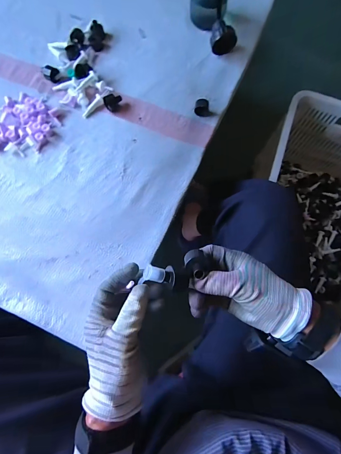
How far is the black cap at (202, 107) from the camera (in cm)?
54.2
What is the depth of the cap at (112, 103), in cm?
54.5
